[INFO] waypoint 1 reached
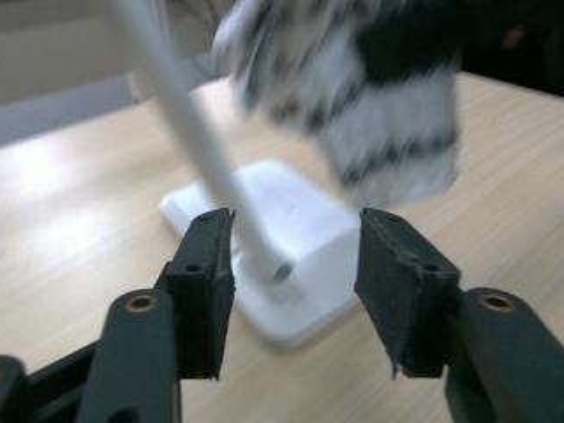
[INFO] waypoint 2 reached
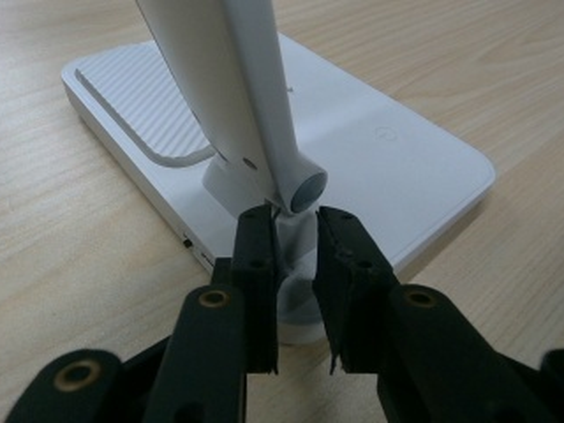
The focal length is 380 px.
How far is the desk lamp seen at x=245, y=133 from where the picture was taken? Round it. 7cm
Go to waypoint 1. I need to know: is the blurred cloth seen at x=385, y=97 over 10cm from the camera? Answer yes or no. yes
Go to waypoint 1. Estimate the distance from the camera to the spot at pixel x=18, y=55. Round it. 130cm
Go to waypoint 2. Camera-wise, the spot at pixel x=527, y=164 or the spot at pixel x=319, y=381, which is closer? the spot at pixel x=319, y=381
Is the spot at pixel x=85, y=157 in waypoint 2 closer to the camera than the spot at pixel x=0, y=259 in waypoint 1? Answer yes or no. yes
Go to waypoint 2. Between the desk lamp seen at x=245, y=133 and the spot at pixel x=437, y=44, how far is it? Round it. 24cm
